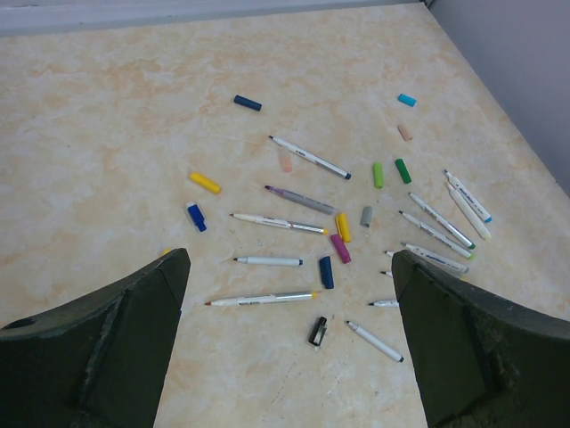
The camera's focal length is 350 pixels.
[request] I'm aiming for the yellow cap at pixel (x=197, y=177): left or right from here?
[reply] I'd say left.
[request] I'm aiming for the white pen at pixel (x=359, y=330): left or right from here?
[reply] I'd say right.
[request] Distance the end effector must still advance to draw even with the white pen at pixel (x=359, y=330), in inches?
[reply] 3.5 in along the approach axis.
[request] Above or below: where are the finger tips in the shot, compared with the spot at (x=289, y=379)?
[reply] The finger tips appear above the spot at (x=289, y=379) in the shot.
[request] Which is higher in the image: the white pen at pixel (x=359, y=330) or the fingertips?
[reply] In the image, the fingertips appear higher than the white pen at pixel (x=359, y=330).
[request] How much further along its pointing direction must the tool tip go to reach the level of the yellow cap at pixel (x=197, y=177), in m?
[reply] The yellow cap at pixel (x=197, y=177): 0.244 m.
